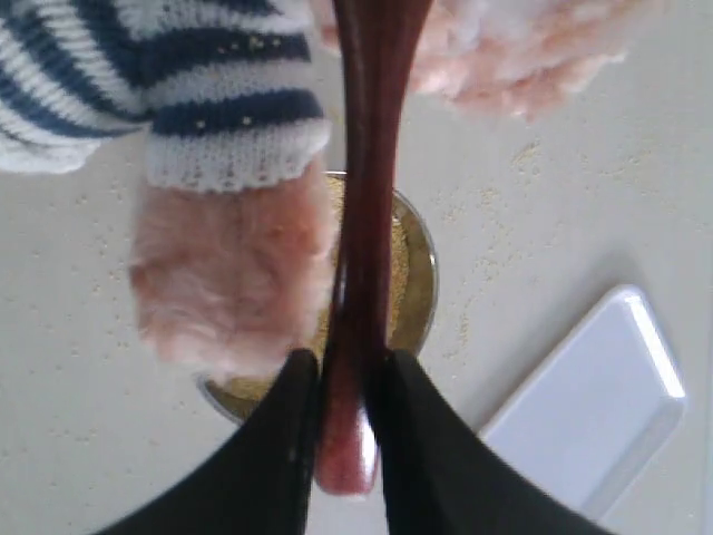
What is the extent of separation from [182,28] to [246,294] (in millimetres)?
59

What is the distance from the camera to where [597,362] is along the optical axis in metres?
0.481

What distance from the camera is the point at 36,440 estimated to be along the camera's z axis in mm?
288

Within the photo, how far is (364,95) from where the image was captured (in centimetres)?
9.4

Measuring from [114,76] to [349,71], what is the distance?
61mm

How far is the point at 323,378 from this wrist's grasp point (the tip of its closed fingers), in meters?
0.017

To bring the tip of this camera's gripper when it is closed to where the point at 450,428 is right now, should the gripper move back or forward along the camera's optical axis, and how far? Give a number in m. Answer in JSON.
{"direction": "back", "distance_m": 0.035}

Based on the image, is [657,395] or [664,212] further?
[657,395]

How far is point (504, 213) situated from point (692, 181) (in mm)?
212

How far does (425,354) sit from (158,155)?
0.303 m

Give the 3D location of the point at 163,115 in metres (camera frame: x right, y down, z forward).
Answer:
(-0.043, -0.029, 0.124)

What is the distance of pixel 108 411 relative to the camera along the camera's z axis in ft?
0.990

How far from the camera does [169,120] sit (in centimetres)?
12.3

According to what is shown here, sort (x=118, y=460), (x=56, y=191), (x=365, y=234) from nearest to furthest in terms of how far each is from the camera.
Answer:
1. (x=365, y=234)
2. (x=56, y=191)
3. (x=118, y=460)

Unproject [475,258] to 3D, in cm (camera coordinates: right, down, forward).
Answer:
(8.7, 1.0, 39.7)

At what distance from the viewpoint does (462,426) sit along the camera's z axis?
3.42 inches

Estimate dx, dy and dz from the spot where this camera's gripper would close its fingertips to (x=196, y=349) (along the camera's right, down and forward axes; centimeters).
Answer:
(-3.4, -0.9, 0.1)

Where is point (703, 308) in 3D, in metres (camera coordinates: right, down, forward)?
(0.340, 0.062, 0.540)

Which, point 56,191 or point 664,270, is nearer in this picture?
point 56,191

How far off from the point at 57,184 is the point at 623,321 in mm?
447

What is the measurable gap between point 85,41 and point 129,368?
225mm

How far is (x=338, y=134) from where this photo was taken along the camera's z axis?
1.071 ft

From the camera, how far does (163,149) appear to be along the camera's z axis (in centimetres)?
12.4

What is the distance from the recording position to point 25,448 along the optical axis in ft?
0.939

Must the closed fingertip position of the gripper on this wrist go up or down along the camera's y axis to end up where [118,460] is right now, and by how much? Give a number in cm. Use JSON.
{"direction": "down", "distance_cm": 8.9}

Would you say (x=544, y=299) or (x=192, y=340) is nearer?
(x=192, y=340)

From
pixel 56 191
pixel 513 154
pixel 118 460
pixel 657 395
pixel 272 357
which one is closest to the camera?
pixel 272 357
